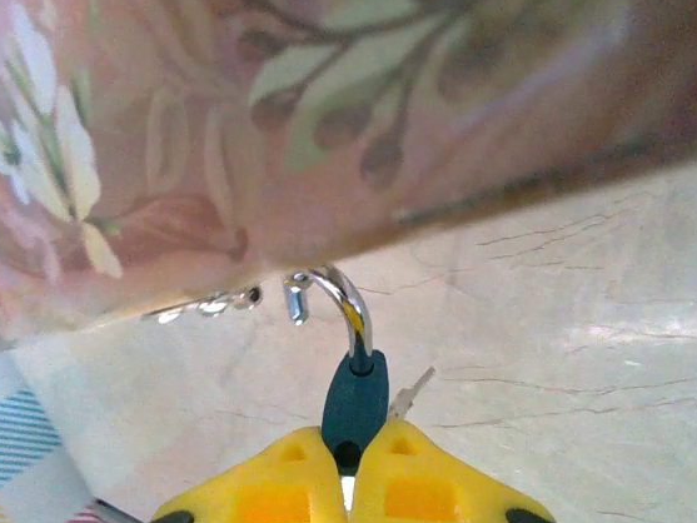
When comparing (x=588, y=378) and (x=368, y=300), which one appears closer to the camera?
(x=588, y=378)

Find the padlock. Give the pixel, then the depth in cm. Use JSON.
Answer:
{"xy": [353, 393], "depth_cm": 9.4}

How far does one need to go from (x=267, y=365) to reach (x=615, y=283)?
14.6cm

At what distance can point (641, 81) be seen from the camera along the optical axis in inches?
3.65

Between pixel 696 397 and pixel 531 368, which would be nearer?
pixel 696 397

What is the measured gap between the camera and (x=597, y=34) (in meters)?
0.094

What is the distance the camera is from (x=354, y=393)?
0.094m

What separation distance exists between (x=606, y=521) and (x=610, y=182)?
3.90 inches

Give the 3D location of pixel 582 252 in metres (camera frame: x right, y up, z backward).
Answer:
(0.053, 0.002, -0.112)

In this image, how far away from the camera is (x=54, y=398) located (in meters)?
0.487

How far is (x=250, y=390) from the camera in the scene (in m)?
0.232

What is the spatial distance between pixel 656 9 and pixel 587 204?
0.124 ft

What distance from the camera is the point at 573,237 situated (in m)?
0.112

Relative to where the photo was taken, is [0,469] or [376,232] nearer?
[376,232]

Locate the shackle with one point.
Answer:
(342, 297)

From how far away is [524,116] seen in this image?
10.8cm

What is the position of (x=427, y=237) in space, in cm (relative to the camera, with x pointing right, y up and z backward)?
(2.2, 0.7, -13.6)

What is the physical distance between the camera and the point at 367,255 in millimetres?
152

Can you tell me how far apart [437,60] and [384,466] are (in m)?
0.087
